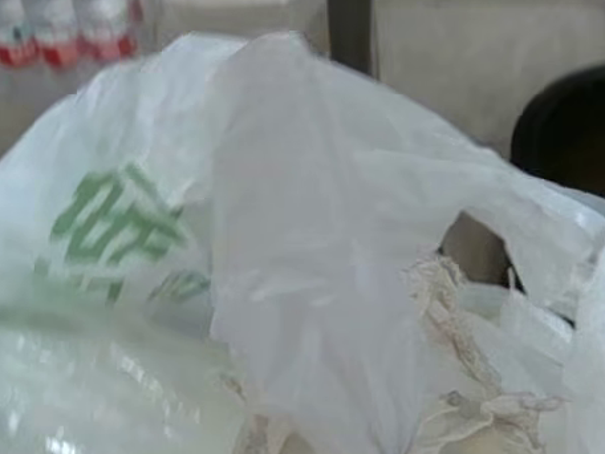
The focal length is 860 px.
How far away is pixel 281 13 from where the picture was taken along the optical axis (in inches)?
49.54

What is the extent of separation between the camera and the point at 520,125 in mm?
678

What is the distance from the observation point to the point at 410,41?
1207 mm

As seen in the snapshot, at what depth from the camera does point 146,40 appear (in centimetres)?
117.5

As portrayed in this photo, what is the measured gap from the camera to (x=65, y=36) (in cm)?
110.2
